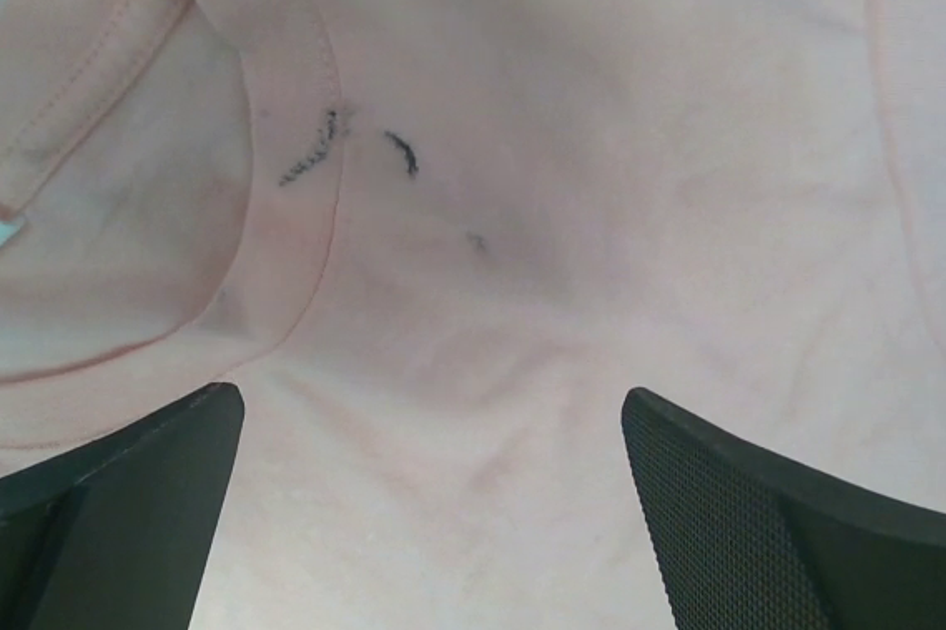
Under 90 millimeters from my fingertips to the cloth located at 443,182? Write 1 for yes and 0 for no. 1
